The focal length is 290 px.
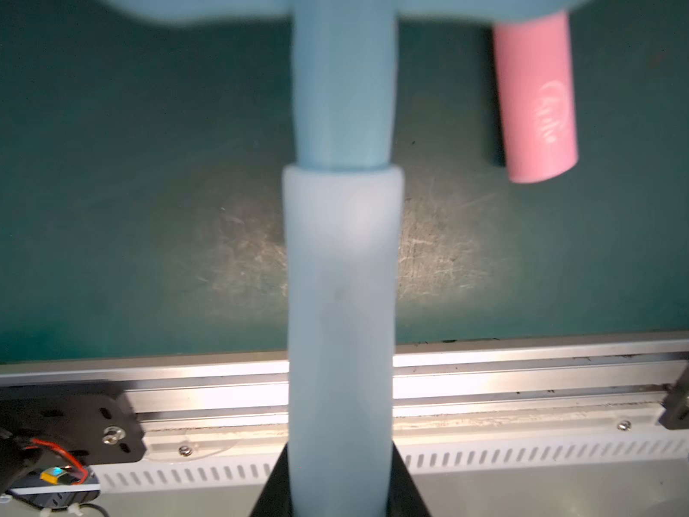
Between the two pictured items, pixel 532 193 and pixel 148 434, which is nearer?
pixel 532 193

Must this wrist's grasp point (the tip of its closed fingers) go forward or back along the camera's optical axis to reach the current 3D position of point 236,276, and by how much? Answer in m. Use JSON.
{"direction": "forward", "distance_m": 0.078}

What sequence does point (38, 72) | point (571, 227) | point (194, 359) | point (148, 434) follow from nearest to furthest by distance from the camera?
point (38, 72) < point (571, 227) < point (194, 359) < point (148, 434)

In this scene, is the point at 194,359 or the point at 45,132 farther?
the point at 194,359

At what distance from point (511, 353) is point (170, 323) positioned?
0.234m

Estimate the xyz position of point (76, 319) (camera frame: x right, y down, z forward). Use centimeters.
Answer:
(-17.0, 3.6, 17.8)

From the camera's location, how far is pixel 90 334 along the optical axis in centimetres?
18.3

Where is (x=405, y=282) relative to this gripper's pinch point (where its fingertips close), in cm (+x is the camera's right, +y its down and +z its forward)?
(3.9, -4.0, 8.7)

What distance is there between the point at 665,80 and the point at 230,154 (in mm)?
208

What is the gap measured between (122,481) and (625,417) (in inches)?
15.60

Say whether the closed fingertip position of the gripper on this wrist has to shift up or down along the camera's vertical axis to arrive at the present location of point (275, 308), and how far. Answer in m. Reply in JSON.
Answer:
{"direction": "up", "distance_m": 0.024}

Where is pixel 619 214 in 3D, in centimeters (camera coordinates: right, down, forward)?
(15.6, -2.3, 16.8)

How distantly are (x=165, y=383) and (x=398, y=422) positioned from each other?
0.591ft

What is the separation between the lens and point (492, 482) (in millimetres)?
279

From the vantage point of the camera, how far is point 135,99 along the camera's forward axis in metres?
0.132

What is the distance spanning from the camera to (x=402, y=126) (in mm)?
143

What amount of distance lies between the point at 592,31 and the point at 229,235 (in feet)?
0.629

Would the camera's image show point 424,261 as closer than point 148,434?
Yes

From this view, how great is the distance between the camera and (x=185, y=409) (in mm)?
211

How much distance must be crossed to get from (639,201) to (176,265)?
0.866 ft

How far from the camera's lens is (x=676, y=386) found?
0.746 feet

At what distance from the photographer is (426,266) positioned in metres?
0.176

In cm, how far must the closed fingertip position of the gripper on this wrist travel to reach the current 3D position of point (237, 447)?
19.2

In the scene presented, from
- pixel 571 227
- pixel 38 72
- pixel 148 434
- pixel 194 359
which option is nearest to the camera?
pixel 38 72

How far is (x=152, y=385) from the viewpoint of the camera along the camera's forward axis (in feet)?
0.658

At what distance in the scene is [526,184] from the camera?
0.159 meters

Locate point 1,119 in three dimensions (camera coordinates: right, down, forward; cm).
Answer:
(-15.7, -5.9, 13.1)
